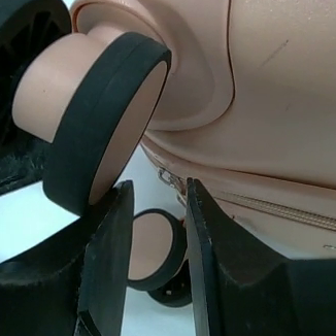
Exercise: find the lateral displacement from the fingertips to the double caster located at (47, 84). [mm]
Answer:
28 mm to the left
